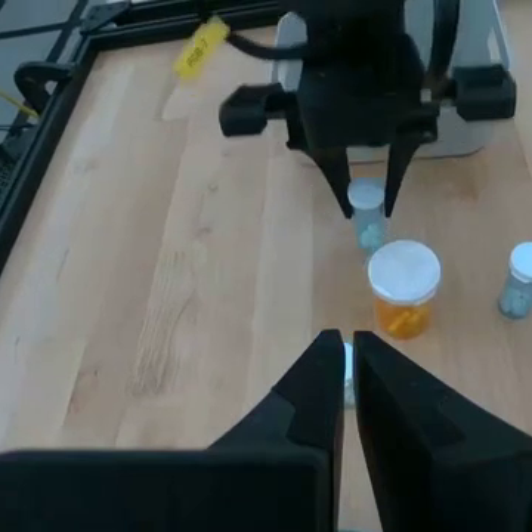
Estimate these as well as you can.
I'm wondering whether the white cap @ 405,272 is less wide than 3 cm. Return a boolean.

False

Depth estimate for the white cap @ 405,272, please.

That's 11.8 in.

